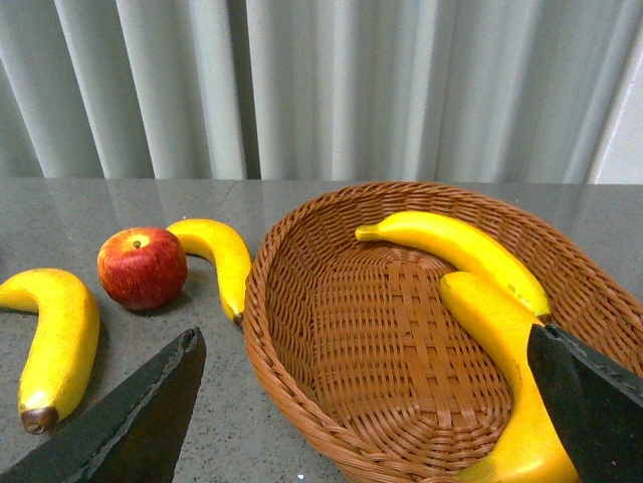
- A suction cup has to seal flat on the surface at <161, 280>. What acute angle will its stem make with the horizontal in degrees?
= 6
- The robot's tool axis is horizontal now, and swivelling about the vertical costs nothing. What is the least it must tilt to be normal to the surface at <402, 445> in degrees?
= 89
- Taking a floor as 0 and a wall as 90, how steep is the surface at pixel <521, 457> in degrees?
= 24
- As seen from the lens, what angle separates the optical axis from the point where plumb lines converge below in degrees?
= 61
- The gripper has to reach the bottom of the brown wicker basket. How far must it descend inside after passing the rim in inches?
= 2.2
